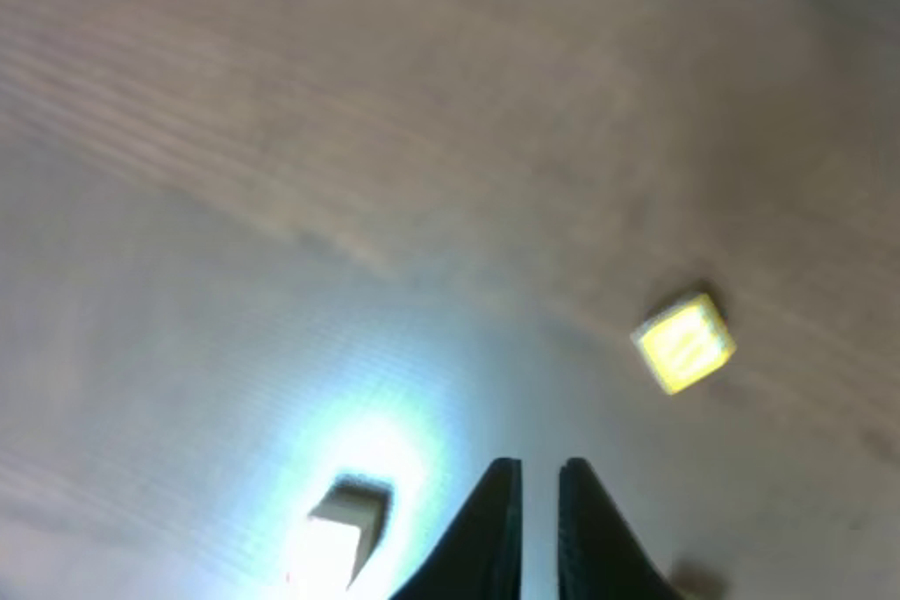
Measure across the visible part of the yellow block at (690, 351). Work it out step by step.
Real span ≈ 3.4 cm
Opposite edges: (667, 310), (704, 375)
Span in the image = √((704 − 667)² + (375 − 310)²) = 75 px
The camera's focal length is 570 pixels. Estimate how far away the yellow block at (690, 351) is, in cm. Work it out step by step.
Depth = focal length × real span / span in the image = 570 × 3.4 / 75 = 25.8 cm
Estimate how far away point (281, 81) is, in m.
0.290
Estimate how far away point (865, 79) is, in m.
0.277
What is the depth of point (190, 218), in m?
0.295
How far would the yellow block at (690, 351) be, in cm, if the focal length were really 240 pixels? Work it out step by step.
Depth = focal length × real span / span in the image = 240 × 3.4 / 75 = 10.9 cm
